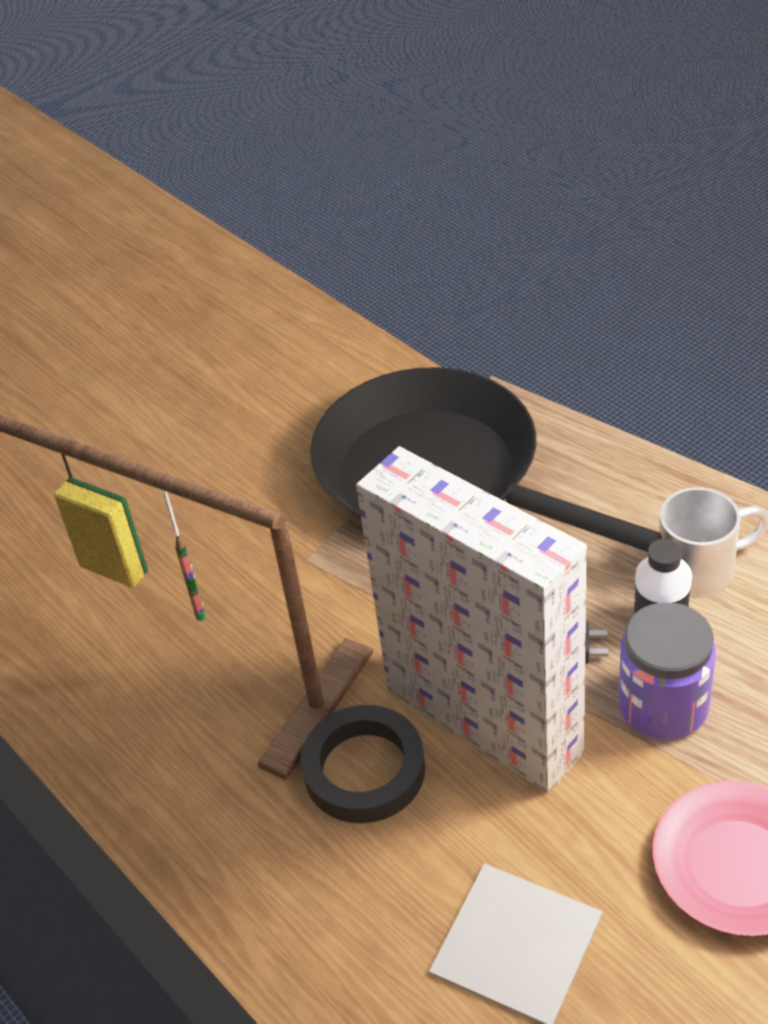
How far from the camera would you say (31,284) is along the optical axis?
1863 mm

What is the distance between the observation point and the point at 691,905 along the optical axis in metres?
1.169

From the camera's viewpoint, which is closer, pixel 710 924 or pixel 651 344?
pixel 710 924

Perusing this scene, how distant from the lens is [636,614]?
4.155ft

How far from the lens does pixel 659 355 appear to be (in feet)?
8.638

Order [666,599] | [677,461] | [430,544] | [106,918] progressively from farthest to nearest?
[677,461], [666,599], [430,544], [106,918]

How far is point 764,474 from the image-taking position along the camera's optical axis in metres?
2.404

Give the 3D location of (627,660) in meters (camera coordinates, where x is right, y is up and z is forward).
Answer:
(0.211, -0.129, 1.255)

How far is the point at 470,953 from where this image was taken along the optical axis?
1170mm

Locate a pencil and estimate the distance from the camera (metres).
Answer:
(190,579), 1.301 metres

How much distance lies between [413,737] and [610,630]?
0.230m

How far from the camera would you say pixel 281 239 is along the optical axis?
2.990 meters

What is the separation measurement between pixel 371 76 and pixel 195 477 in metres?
2.078

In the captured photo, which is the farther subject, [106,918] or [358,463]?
[358,463]

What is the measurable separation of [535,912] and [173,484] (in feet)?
1.519

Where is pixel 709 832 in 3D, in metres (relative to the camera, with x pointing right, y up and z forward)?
(0.276, -0.272, 1.225)

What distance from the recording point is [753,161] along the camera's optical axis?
3025 mm

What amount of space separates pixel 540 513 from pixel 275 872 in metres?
0.448

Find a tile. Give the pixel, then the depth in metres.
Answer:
[517,944], 1.171 metres
